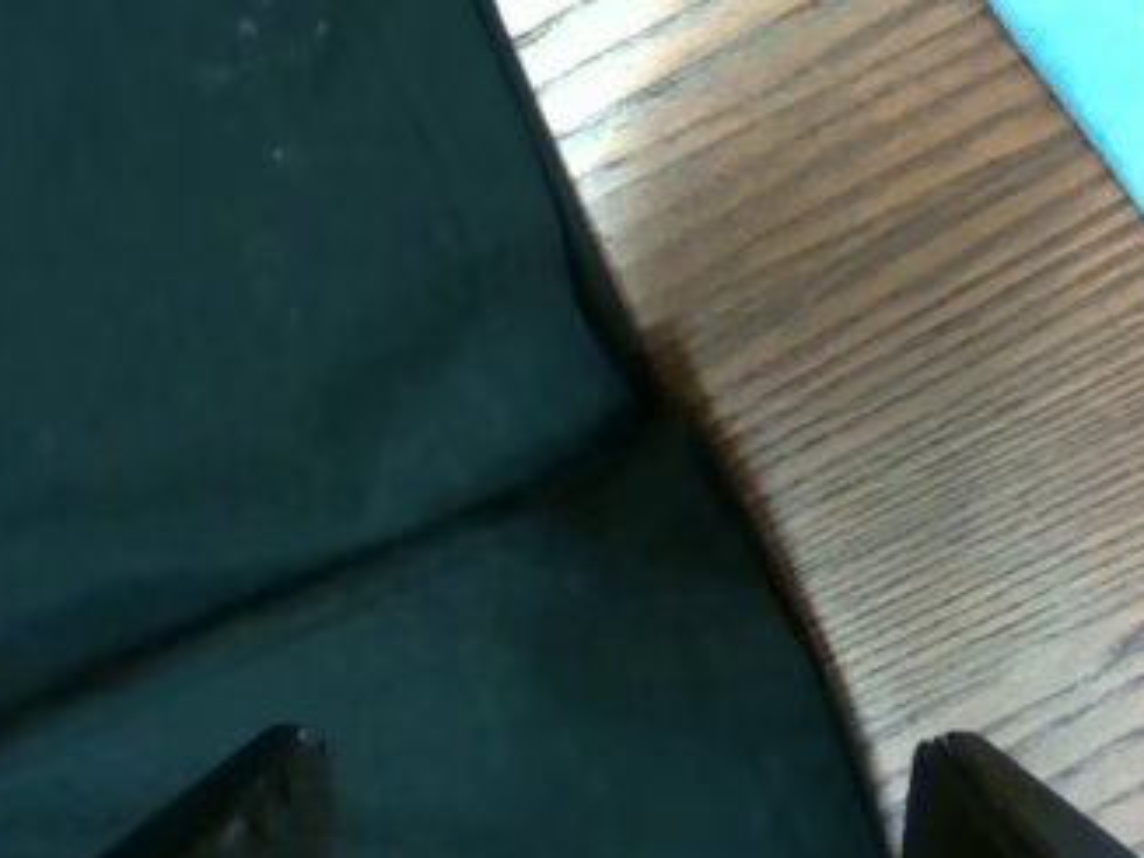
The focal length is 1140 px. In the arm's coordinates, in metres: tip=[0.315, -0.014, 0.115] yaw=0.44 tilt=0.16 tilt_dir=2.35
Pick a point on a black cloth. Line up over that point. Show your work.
Black cloth: pixel (92, 436)
Where the gripper would land: (654, 377)
Gap right in the picture ≈ -0.111 m
Gap up in the picture ≈ -0.016 m
Picture right, in the arm's axes = (cos(yaw), sin(yaw)) = (cos(0.44), sin(0.44)) = (0.905, 0.426)
Picture up, in the arm's axes = (-sin(yaw), cos(yaw)) = (-0.426, 0.905)
Move = gap right * picture right + gap up * picture up = -0.111 * (0.905, 0.426) + (-0.016) * (-0.426, 0.905) = (-0.094, -0.062) m
Target = tip + move = (0.315, -0.014) + (-0.094, -0.062) = (0.221, -0.076) m
Length of the move = sqrt((-0.094)^2 + (-0.062)^2) = 0.113 m
Lined up to begin with (within 0.02 m)? 0.113 >= 0.02, so no
